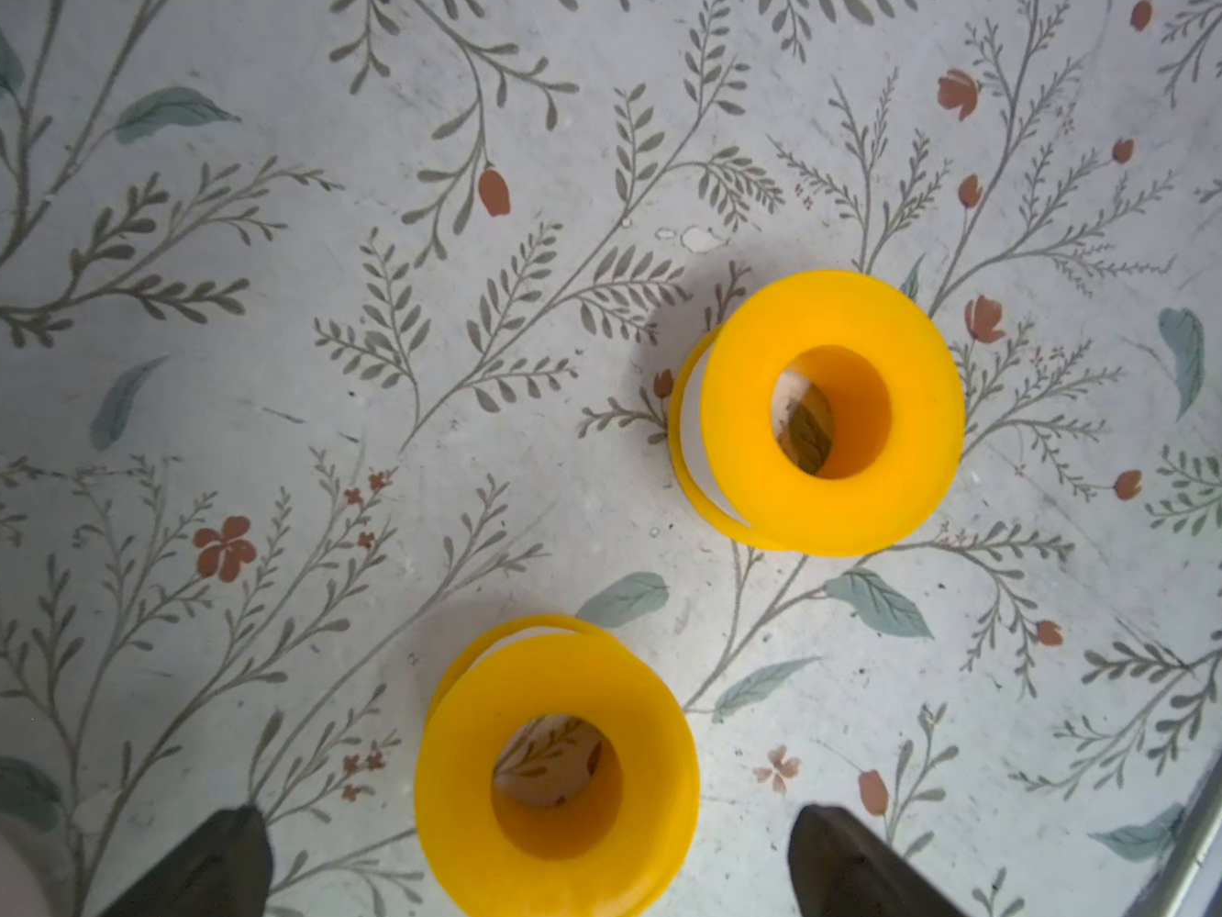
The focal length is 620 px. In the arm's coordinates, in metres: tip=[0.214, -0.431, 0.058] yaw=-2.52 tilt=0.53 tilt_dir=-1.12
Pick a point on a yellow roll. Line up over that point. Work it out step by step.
Yellow roll: at (549, 874)
Going straight down, the gripper lands at: (527, 735)
Offset right in the picture ≈ 0.003 m
Offset up in the picture ≈ -0.020 m
Picture right, in the arm's axes = (cos(yaw), sin(yaw)) = (cos(-2.52), sin(-2.52)) = (-0.813, -0.582)
Picture up, in the arm's axes = (-sin(yaw), cos(yaw)) = (0.582, -0.813)
Move = offset right × picture right + offset up × picture up = 0.003 × (-0.813, -0.582) + (-0.020) × (0.582, -0.813) = (-0.014, 0.015) m
New position = tip + move = (0.214, -0.431) + (-0.014, 0.015) = (0.200, -0.416) m
Distance to move = √((-0.014)² + 0.015²) = 0.021 m
Lined up before moving (within 0.02 m)? 0.021 ≥ 0.02, so no
